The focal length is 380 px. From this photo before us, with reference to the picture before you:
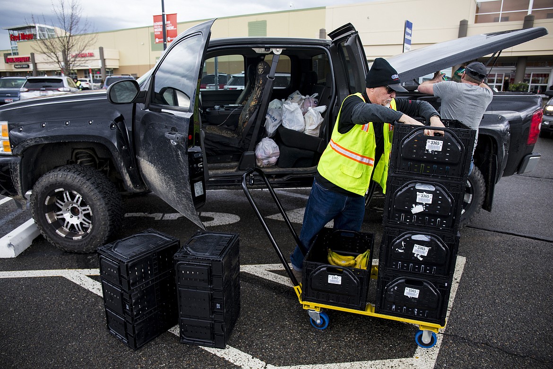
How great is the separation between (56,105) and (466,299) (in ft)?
13.2

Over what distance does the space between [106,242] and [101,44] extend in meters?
44.4

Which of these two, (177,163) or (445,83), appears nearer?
(177,163)

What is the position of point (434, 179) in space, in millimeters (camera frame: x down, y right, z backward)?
(-31, 902, -2176)

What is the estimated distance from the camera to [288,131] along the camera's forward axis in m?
4.27

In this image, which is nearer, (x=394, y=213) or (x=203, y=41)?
(x=394, y=213)

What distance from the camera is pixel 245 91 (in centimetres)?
509

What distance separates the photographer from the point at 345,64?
395cm

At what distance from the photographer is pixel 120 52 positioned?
133 feet

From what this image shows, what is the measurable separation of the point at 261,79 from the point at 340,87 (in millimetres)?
982

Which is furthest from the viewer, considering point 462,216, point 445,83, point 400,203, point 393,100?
point 462,216

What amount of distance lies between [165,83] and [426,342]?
2942 millimetres

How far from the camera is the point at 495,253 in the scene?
12.6ft

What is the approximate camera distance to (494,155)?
400 cm

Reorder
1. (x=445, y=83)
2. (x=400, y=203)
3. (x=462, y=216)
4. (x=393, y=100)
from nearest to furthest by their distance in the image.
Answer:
(x=400, y=203) → (x=393, y=100) → (x=445, y=83) → (x=462, y=216)

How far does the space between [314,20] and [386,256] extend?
2982cm

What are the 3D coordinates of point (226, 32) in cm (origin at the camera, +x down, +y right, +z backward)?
(-1273, -419, -3195)

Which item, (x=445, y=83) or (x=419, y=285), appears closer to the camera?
(x=419, y=285)

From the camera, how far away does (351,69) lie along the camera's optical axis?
154 inches

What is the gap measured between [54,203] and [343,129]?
9.67 ft

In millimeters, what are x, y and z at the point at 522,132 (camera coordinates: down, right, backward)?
(-560, 2666, -4113)

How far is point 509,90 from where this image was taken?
2216cm

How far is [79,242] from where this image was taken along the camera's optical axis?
3701 millimetres
